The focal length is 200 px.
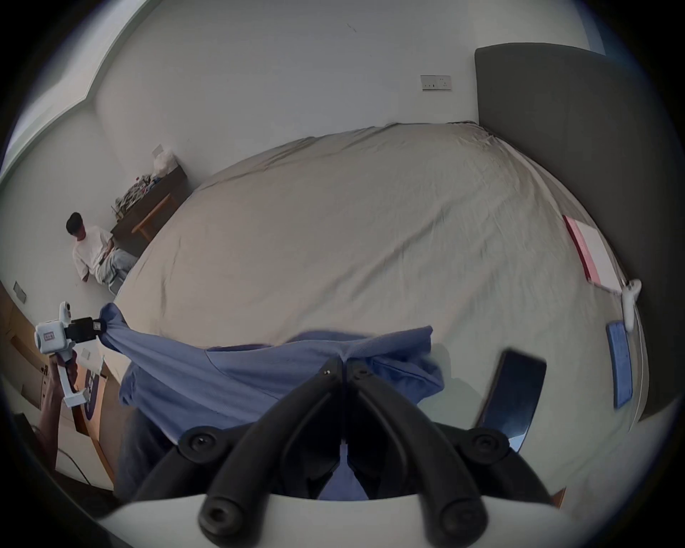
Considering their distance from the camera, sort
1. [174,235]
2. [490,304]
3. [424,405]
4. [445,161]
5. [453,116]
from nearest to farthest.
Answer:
[424,405] < [490,304] < [445,161] < [174,235] < [453,116]

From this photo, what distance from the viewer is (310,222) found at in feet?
1.54

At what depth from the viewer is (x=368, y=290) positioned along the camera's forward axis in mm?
316

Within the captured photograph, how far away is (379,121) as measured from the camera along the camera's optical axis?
973 mm

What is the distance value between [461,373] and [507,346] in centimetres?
7.9

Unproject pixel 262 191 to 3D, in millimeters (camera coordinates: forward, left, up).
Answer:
(695, 305, 320)

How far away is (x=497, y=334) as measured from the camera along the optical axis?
219 mm

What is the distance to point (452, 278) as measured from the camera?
0.29m

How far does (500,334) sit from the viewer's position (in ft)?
0.71

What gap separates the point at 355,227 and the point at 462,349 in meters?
0.30

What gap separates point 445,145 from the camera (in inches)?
24.62

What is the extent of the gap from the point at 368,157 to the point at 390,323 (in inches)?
24.69

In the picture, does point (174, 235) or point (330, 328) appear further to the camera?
point (174, 235)

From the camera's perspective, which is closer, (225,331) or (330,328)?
(330,328)

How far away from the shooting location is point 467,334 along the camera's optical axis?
0.23 metres

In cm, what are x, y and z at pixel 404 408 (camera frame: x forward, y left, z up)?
(6.2, -2.3, -4.9)

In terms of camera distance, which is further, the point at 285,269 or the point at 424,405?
the point at 285,269

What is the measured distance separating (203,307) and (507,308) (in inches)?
22.78

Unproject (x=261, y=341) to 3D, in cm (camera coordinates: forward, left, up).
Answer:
(30.1, 13.1, -10.7)

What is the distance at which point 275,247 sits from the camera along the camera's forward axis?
44.3cm

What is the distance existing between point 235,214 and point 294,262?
415 mm

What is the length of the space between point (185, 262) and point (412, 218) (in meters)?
0.68

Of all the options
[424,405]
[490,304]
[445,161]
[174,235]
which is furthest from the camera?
[174,235]
